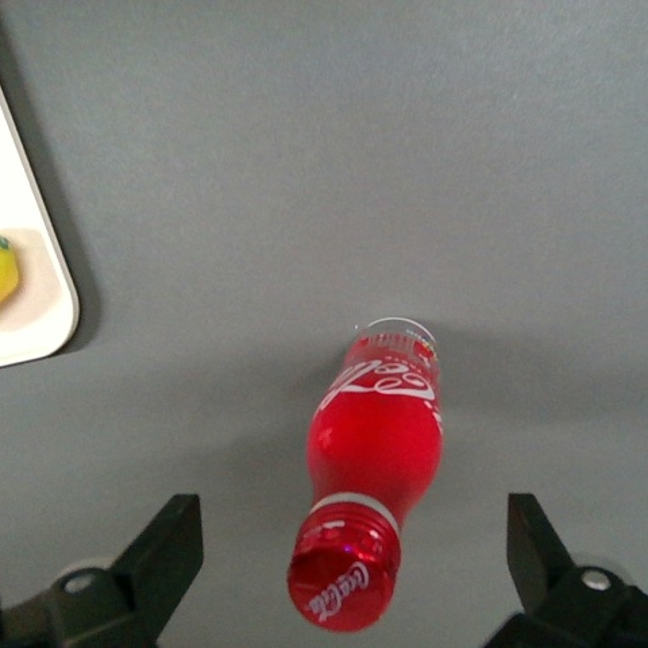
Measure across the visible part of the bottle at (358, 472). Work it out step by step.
Real span ≈ 4.0 cm
Endpoints: (307, 464), (429, 484)
Span in pixels = √((429 - 307)² + (484 - 464)²) = 124 px
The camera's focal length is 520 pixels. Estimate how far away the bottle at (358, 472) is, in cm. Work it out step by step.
Distance = focal length × real span / span in pixels = 520 × 4.0 / 124 = 16.8 cm
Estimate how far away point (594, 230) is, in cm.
27.9
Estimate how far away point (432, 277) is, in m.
0.289
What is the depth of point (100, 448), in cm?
32.6
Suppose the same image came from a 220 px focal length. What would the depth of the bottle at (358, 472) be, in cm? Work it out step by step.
Distance = focal length × real span / span in pixels = 220 × 4.0 / 124 = 7.1 cm
